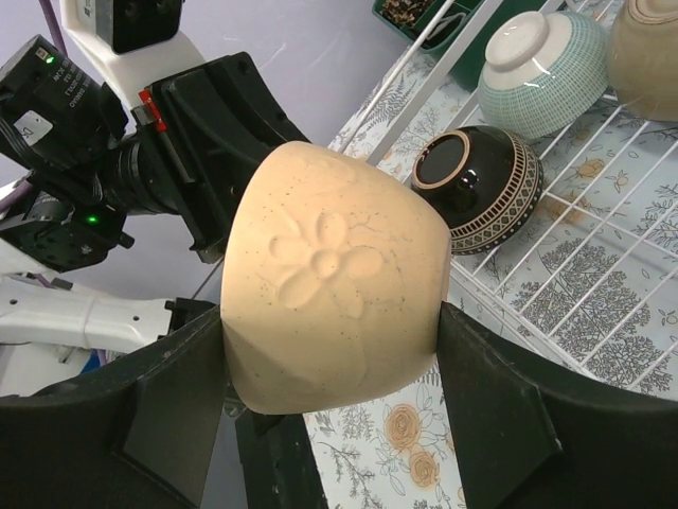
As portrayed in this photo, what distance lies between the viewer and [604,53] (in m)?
0.304

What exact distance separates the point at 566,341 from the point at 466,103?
0.892 feet

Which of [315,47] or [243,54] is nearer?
[243,54]

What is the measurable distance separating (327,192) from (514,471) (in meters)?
0.088

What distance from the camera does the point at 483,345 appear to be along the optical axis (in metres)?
0.101

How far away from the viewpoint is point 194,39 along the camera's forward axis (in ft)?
1.947

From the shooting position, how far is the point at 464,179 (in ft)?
1.001

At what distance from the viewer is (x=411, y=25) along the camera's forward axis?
523mm

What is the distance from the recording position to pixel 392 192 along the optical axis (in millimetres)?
139

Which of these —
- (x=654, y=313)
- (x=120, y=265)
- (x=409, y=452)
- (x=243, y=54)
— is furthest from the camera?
(x=120, y=265)

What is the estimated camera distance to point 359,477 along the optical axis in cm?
39.1

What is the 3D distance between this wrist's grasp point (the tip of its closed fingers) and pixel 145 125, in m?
0.136

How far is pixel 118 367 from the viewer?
0.088 m

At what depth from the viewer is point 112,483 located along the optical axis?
0.070 m

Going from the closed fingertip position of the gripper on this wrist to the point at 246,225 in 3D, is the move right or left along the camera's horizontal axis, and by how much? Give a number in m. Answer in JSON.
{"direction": "left", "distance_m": 0.026}

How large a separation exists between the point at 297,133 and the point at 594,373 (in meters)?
0.255

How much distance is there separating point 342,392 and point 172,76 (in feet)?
0.550

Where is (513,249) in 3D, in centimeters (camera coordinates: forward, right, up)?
(36.8, 15.4, 0.8)

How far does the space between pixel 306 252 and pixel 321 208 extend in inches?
0.59

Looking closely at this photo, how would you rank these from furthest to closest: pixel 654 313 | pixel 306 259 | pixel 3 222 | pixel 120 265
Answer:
pixel 120 265
pixel 3 222
pixel 654 313
pixel 306 259

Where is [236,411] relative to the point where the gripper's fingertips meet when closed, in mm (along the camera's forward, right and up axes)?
(430, -142, -194)

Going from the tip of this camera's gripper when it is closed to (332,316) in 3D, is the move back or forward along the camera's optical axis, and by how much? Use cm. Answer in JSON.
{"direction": "back", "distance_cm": 2.6}

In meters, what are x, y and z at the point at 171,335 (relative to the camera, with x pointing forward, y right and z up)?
(0.109, -0.044, -0.020)

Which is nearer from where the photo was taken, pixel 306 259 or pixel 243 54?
pixel 306 259

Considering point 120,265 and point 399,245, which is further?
point 120,265

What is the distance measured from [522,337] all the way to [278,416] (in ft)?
1.040

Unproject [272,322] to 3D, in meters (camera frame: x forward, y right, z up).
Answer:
(0.122, -0.020, -0.019)
